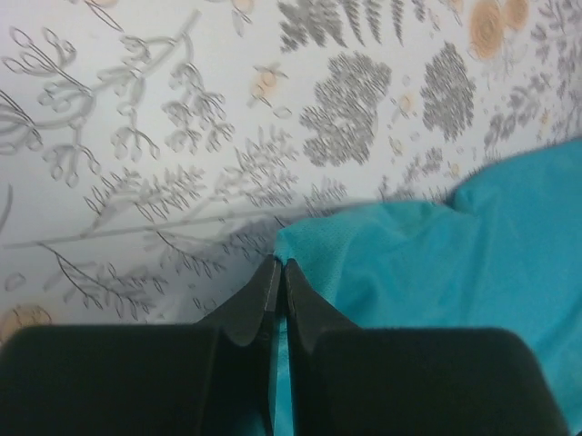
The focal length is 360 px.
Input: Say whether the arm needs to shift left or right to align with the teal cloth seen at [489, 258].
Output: The teal cloth seen at [489, 258]? right.
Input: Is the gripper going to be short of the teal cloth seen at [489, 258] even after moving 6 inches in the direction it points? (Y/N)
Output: N.
